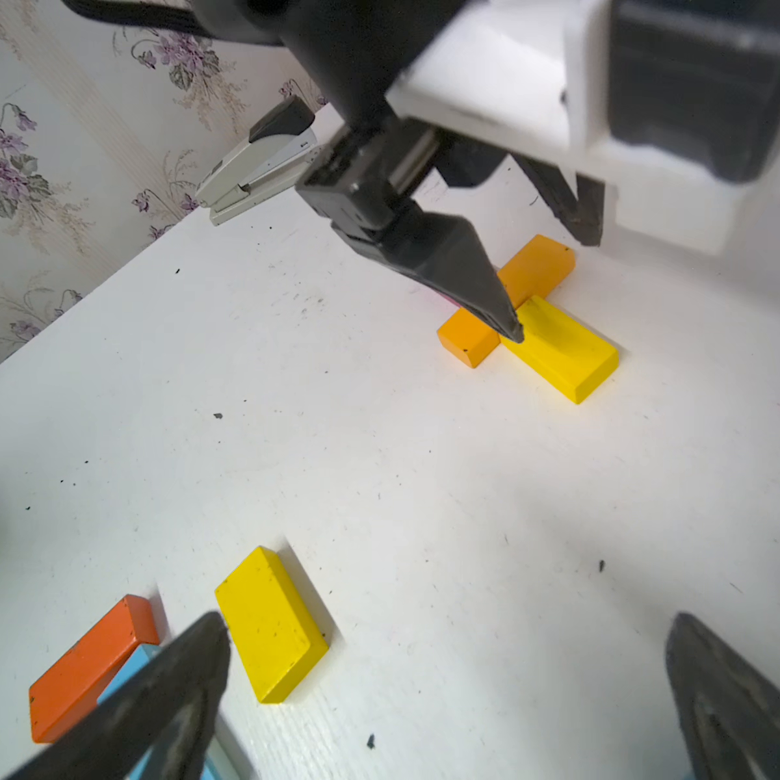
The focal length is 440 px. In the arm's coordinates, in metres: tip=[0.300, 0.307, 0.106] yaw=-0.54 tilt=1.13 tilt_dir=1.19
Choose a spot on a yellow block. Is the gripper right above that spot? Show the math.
Yellow block: pixel (280, 645)
Going straight down, the gripper lands at: (519, 682)
Error right in the picture ≈ -0.102 m
Error up in the picture ≈ 0.013 m
Picture right, in the arm's axes = (cos(yaw), sin(yaw)) = (cos(-0.54), sin(-0.54)) = (0.858, -0.514)
Picture up, in the arm's axes = (-sin(yaw), cos(yaw)) = (0.514, 0.858)
Move = error right * picture right + error up * picture up = -0.102 * (0.858, -0.514) + 0.013 * (0.514, 0.858) = (-0.081, 0.064) m
Target = tip + move = (0.300, 0.307) + (-0.081, 0.064) = (0.219, 0.371) m
Length of the move = sqrt((-0.081)^2 + 0.064^2) = 0.103 m
Lined up (within 0.02 m)? 0.103 >= 0.02, so no
